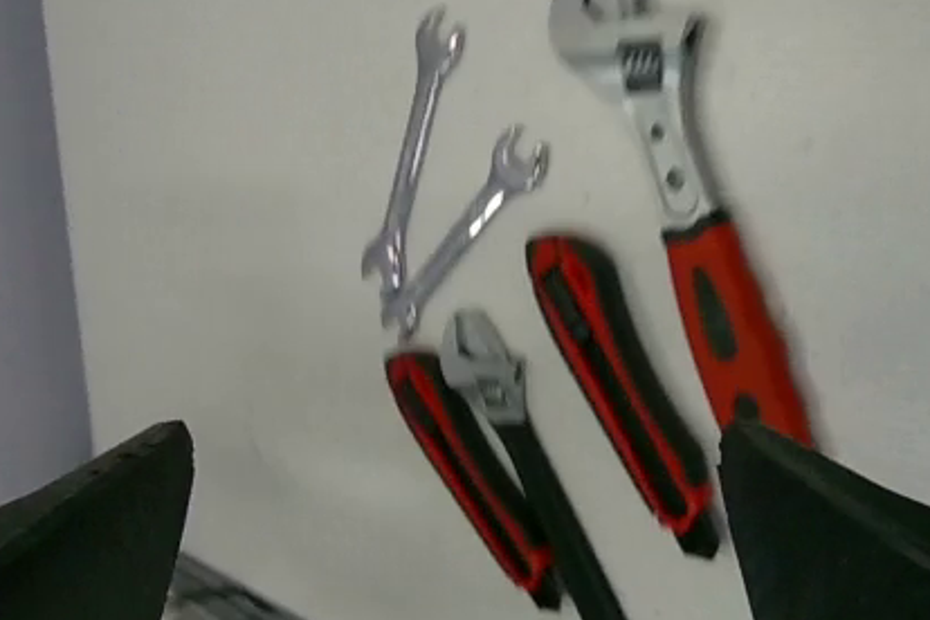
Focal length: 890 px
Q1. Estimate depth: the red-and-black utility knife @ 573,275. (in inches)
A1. Maybe 15.4 in.

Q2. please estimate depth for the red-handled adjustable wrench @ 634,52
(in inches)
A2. 14.1 in, roughly.

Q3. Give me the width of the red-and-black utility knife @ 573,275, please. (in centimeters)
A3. 3.2 cm

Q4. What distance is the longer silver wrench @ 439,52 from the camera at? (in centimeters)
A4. About 44.3 cm from the camera.

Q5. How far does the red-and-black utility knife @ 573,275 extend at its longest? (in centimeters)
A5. It's 15.5 cm long.

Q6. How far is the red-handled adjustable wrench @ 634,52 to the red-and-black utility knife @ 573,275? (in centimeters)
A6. 9.7 cm

